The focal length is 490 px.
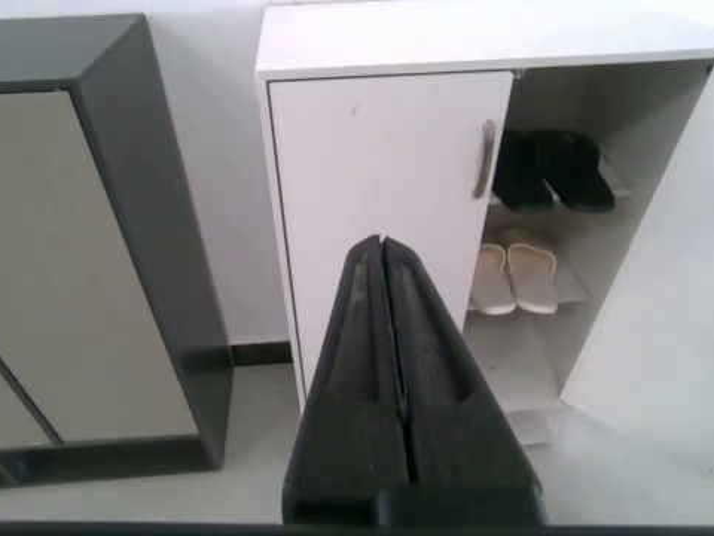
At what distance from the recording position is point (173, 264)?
714 mm

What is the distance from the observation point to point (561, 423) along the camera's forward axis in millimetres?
908

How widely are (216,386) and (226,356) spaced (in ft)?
0.370

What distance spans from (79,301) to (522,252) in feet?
2.213

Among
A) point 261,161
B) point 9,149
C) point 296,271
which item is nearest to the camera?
point 9,149

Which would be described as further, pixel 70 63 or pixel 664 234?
pixel 664 234

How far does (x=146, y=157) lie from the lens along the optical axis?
627 mm

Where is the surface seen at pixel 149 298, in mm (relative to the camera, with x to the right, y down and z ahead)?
(-272, 40, 622)

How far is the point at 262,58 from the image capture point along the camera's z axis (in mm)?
482

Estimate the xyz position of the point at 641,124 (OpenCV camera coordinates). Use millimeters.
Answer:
(371, -187, 637)

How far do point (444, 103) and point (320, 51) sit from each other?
0.137 meters

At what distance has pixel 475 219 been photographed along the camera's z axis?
579 mm

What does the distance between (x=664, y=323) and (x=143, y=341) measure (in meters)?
0.731

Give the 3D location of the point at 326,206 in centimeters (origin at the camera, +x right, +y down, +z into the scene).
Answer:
(-3.5, -7.0, 55.3)

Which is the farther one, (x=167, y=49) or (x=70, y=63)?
(x=167, y=49)

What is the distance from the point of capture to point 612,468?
92.2cm

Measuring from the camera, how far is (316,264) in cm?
60.5

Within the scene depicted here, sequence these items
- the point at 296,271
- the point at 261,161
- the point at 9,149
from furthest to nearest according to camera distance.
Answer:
the point at 261,161
the point at 296,271
the point at 9,149

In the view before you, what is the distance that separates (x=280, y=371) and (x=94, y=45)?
2.432 feet

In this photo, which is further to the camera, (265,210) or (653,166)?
(265,210)

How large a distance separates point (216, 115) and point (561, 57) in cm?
49.8

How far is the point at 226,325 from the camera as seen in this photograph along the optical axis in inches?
40.27

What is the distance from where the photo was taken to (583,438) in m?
0.961
